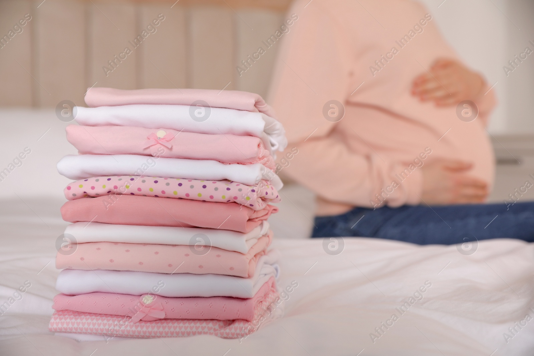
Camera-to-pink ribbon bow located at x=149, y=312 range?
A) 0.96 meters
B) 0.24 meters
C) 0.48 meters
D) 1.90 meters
C
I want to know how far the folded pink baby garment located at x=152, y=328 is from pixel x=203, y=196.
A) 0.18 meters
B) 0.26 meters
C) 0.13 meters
C
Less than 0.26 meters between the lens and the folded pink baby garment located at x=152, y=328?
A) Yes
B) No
B
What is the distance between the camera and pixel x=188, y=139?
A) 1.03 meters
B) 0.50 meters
B
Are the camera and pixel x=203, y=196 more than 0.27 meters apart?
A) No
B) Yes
B
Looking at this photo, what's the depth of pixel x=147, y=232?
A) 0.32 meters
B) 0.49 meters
B
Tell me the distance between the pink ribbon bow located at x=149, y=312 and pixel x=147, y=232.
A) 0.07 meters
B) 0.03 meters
A
